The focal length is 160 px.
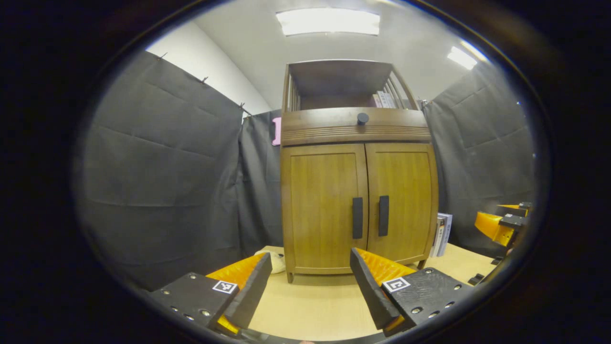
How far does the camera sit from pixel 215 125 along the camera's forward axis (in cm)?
120.6

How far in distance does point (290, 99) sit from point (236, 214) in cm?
116.3

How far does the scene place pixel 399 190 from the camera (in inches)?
18.87

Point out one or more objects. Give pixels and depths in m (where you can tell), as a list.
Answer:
- pale woodgrain bench [310, 306]
- dark vertical bar handle [357, 217]: 0.478 m

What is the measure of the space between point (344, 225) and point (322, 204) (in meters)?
0.117

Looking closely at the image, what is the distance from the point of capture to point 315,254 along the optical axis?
50.0 centimetres

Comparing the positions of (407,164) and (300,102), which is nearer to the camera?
(407,164)

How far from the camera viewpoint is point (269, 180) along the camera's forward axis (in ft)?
4.606

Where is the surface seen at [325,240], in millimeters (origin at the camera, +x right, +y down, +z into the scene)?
(77, 269, 502)

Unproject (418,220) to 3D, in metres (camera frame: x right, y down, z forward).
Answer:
(0.448, 0.206, 0.450)

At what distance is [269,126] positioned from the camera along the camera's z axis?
153.9 centimetres

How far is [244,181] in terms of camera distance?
1.394 meters

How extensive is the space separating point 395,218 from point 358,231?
6.09 inches

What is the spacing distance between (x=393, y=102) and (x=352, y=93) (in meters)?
0.280

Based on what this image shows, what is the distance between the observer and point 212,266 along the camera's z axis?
2.844 ft

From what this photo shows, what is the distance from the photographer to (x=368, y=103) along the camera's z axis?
84.2 cm

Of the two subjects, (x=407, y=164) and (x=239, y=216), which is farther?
(x=239, y=216)

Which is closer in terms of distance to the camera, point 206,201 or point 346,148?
point 346,148
